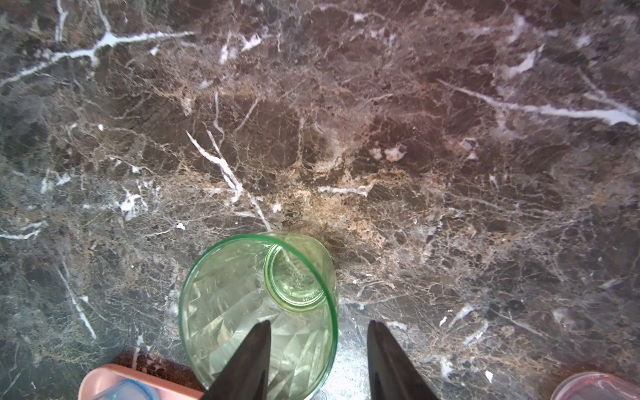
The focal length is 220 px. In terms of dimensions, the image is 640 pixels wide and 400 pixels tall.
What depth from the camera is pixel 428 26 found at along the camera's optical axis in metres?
0.178

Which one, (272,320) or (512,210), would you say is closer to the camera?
(512,210)

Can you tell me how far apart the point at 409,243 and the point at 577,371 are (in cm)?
14.3

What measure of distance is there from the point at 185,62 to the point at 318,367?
0.264 m

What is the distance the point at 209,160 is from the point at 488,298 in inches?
10.28

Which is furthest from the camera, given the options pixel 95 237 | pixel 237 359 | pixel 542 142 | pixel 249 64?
pixel 95 237

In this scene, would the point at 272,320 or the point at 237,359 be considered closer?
the point at 237,359

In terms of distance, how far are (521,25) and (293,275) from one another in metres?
0.253

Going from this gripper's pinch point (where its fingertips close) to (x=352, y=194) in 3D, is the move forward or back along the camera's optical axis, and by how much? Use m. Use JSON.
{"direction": "forward", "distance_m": 0.096}

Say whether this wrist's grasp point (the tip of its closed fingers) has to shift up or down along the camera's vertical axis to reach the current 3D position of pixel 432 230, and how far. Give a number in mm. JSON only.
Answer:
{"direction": "up", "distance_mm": 33}

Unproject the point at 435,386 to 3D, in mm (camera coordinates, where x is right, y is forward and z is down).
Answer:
(95, 180, 135)

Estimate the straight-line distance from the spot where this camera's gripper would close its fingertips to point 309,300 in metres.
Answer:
0.106

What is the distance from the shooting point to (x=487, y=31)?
170 millimetres

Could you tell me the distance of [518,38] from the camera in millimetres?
166

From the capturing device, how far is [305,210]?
7.79 inches

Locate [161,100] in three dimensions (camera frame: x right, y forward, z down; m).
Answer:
(-0.155, 0.223, -0.099)

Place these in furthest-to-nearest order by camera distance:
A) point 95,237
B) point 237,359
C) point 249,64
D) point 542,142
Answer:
1. point 95,237
2. point 249,64
3. point 542,142
4. point 237,359

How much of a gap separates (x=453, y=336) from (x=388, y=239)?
8.6 centimetres

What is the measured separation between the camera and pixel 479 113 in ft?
0.564

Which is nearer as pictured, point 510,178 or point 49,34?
point 510,178

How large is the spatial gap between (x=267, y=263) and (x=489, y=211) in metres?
0.184

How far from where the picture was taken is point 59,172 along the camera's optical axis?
0.814ft

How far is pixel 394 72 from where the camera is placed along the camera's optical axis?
0.599ft

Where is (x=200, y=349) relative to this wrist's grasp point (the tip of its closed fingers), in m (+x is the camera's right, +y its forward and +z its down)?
(-0.062, 0.026, 0.021)

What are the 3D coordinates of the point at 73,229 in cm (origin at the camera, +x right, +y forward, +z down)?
(-26.7, 24.6, 2.2)

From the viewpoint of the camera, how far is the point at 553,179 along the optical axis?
0.537ft

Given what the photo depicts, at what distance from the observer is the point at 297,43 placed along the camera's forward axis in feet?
0.647
